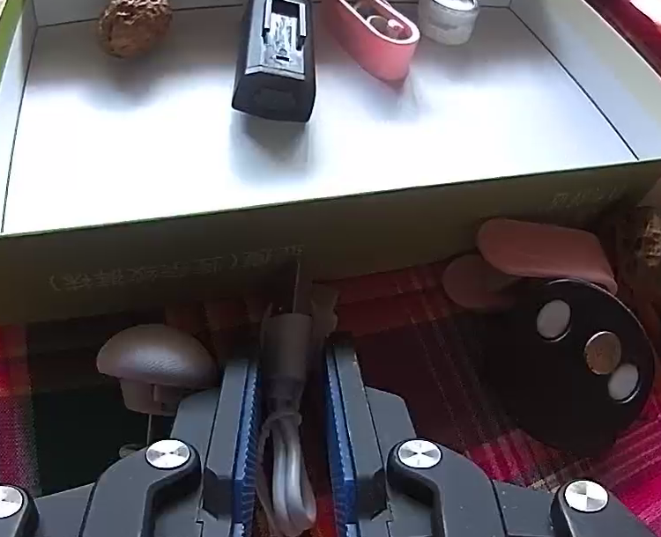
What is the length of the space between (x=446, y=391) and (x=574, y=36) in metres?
0.182

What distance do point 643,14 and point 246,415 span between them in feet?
1.271

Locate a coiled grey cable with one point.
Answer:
(285, 457)

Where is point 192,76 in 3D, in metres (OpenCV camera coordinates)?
(-0.050, -0.070, 0.185)

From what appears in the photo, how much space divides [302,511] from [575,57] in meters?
0.225

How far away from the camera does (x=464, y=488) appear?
75 millimetres

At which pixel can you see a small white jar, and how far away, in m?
[449, 11], 0.212 m

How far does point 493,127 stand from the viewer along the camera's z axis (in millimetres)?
197

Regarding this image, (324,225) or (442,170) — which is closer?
(324,225)

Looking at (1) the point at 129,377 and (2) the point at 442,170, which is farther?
(2) the point at 442,170

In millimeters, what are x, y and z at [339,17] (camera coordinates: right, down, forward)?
(5, -101, 203)

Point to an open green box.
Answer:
(147, 265)

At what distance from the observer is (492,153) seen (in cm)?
18.8

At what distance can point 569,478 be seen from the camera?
0.413 feet

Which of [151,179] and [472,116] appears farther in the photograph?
[472,116]

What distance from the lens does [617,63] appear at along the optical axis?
199 mm

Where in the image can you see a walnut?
[136, 21]

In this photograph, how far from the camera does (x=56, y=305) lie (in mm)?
119

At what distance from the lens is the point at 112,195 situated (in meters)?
0.149

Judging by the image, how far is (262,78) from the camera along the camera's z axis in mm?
163

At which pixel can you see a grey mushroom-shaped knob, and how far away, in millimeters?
[153,362], 104 millimeters

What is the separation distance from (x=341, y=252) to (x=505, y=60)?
0.492 ft

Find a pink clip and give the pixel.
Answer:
[374,33]
